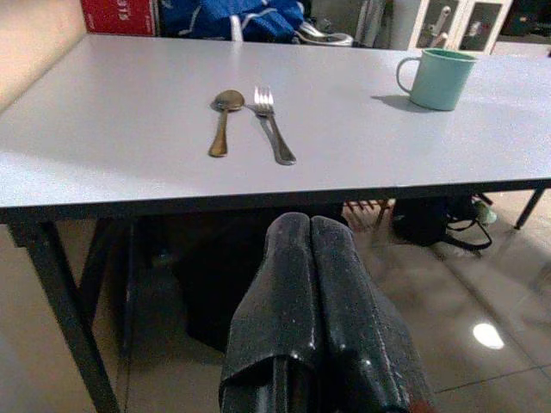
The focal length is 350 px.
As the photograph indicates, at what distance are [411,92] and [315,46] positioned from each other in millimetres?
419

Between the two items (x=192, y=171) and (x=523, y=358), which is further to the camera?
(x=523, y=358)

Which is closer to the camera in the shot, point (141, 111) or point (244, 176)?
point (244, 176)

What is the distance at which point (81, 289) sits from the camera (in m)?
0.46

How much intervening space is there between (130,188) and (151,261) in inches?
37.10

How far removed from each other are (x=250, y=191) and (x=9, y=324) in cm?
48.2

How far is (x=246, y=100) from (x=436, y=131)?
0.904 ft

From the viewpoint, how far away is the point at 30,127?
38.8cm

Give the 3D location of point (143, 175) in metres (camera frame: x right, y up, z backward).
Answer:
(-0.128, 0.028, -0.329)

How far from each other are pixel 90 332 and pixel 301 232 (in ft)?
1.58

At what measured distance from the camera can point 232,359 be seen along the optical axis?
6.0 centimetres

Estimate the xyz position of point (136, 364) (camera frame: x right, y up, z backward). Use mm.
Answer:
(-363, -403, -884)

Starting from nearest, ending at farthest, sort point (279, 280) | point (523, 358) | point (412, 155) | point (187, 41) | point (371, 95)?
1. point (279, 280)
2. point (412, 155)
3. point (371, 95)
4. point (187, 41)
5. point (523, 358)

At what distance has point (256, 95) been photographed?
19.70 inches

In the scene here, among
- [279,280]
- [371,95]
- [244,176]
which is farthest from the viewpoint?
[371,95]

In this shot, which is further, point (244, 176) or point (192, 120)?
point (192, 120)

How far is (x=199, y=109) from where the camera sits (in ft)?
1.55

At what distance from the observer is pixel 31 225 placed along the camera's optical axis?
1.083 feet

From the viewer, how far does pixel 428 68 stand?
0.55m

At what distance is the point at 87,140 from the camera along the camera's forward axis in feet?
1.24

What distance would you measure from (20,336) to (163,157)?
43.3 centimetres

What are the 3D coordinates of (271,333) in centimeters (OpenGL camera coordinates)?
(-0.1, -2.1, -5.8)

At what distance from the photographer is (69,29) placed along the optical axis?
0.70m
